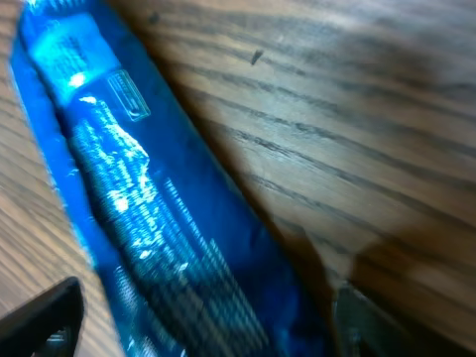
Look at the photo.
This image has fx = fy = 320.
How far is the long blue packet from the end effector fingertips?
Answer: 0.4 inches
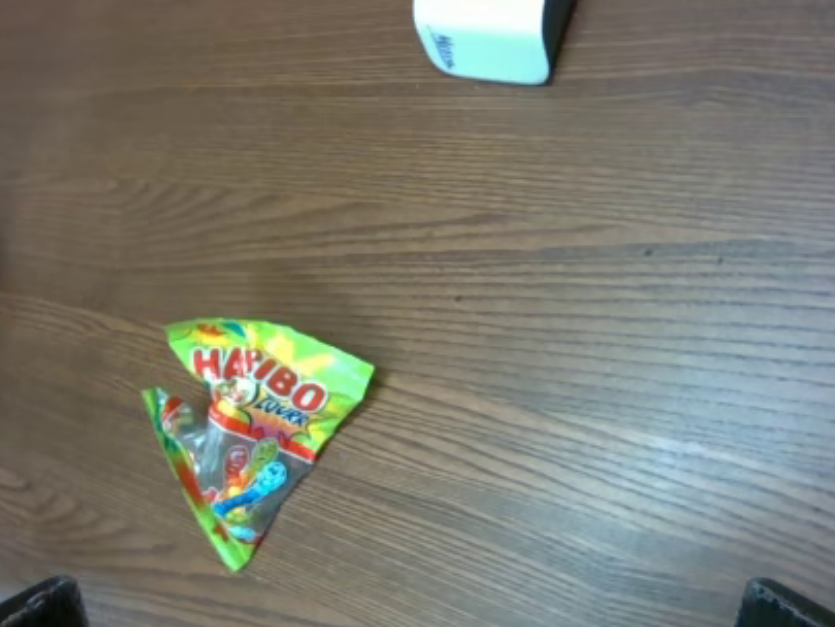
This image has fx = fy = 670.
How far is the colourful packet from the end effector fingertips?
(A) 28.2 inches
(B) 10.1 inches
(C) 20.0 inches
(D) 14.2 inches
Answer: (D)
